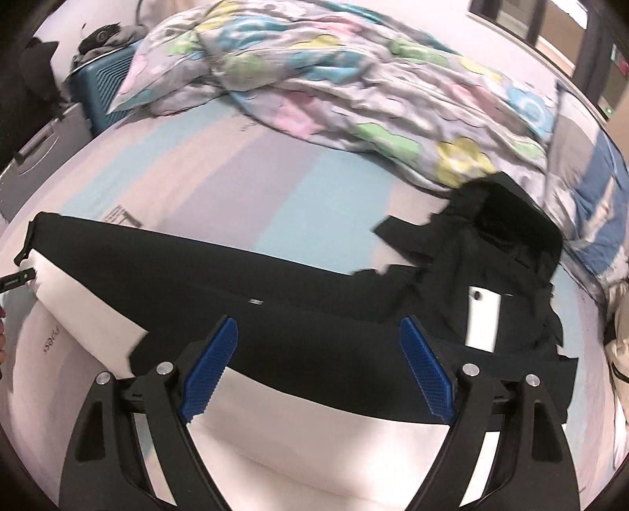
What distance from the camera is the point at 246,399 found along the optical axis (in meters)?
0.183

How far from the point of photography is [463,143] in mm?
354

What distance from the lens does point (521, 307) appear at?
26.6 cm

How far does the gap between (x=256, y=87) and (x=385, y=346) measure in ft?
1.805

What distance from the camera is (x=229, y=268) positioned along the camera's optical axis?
10.37 inches

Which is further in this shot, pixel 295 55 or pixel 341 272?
pixel 295 55

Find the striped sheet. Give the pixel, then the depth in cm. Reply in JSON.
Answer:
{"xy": [244, 185], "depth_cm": 36.9}

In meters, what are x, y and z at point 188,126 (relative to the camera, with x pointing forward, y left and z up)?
(0.470, 0.326, 0.317)

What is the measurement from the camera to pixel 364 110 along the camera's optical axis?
0.396 metres

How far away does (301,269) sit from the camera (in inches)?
11.12

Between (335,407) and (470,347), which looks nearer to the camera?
(335,407)

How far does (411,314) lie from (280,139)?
1.376 feet

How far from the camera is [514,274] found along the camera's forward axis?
296mm

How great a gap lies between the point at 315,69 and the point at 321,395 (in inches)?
20.52

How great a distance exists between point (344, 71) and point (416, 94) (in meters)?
0.140

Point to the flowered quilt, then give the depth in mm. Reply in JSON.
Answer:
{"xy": [354, 90], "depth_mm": 379}

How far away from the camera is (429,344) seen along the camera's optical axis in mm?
86

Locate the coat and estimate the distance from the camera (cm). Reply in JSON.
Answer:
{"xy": [299, 291], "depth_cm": 25.9}

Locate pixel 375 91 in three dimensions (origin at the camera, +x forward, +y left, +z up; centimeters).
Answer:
(37.5, -10.5, 31.1)
